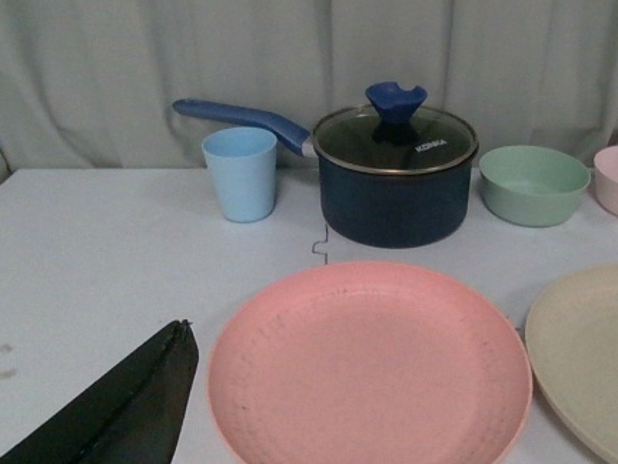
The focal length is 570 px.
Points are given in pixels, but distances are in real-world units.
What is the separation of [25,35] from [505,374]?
1.907 feet

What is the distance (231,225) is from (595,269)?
0.362 meters

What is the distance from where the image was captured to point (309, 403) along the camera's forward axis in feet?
1.352

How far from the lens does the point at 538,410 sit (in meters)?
0.397

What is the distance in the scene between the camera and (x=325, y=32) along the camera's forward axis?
59.5 cm

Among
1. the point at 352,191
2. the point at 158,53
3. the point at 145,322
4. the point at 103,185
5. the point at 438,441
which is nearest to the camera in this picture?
the point at 438,441

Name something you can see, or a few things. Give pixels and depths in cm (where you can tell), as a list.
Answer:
- green bowl (535, 184)
- blue cup (241, 172): 57.3 cm
- lidded pot (394, 175)
- pink plate (368, 384): 42.3 cm
- white table (79, 271): 56.7 cm

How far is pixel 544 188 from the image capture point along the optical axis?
0.634 meters

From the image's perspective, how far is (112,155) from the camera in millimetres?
720

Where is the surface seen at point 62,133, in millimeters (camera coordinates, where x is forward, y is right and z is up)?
(704, -293, 118)

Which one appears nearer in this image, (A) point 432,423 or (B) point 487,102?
(A) point 432,423

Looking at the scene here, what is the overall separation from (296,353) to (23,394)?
201 mm

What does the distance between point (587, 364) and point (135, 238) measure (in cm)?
44.0

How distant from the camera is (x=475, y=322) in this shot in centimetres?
45.2

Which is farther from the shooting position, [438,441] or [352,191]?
[352,191]

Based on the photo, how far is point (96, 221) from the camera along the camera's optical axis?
0.634 m

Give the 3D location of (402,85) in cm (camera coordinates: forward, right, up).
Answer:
(62.1, 10.4, 16.3)

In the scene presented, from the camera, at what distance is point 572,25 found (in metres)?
0.575
